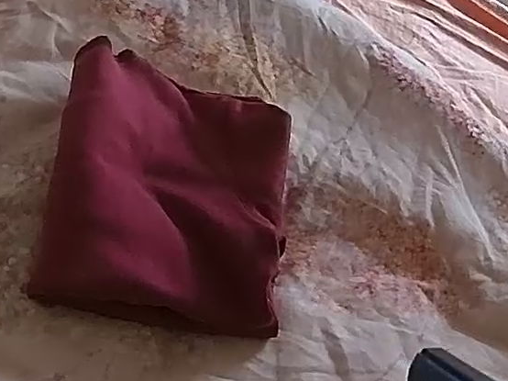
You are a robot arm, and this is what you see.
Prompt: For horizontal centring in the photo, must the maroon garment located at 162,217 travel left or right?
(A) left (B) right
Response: B

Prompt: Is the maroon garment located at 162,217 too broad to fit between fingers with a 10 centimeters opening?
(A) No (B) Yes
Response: B

